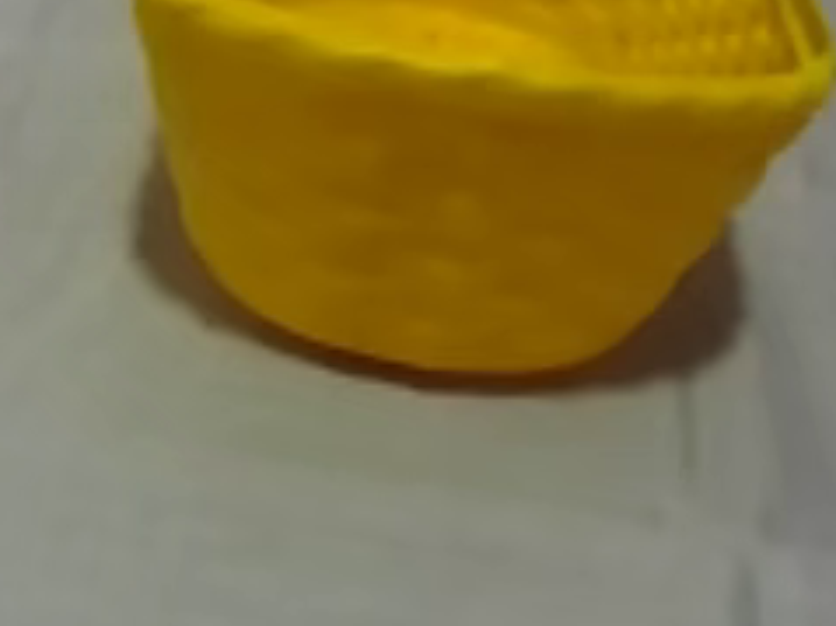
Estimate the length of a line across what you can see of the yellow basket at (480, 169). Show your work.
Real span ≈ 16.1 cm
Edge pixels: (155, 92), (823, 92)
Apparent span = 823 − 155 = 668 px
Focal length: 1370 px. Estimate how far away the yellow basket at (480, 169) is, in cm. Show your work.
Depth = focal length × real span / apparent span = 1370 × 16.1 / 668 = 33.0 cm
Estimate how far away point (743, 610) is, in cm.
34.1
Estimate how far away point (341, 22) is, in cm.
47.1
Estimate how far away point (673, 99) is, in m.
0.292
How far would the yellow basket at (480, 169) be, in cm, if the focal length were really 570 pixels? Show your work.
Depth = focal length × real span / apparent span = 570 × 16.1 / 668 = 13.7 cm
